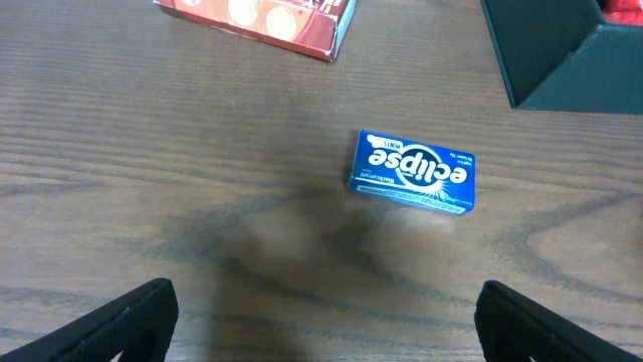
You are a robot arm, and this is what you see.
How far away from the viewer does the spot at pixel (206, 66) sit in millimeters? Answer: 246mm
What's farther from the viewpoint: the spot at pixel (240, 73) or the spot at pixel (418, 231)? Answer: the spot at pixel (240, 73)
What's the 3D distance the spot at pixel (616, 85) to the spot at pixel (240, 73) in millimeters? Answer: 267mm
